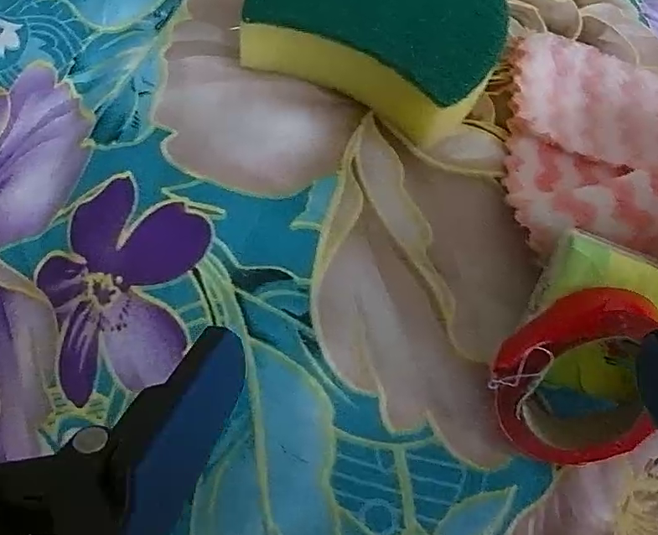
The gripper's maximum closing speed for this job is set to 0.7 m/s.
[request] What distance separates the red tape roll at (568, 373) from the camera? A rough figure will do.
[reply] 14 cm
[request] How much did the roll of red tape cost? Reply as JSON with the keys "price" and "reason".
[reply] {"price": null, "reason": "The photo does not show what the tape cost, so I can't tell."}
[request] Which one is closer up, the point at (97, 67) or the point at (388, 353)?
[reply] the point at (388, 353)
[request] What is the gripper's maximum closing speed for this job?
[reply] The maximum closing speed is 0.7 m/s.
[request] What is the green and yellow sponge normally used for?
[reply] It is normally used for scrubbing and washing dishes or other surfaces.
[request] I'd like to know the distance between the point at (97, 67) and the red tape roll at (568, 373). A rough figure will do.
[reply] 21 cm
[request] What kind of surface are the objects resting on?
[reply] They are resting on a colorful fabric with a floral pattern.
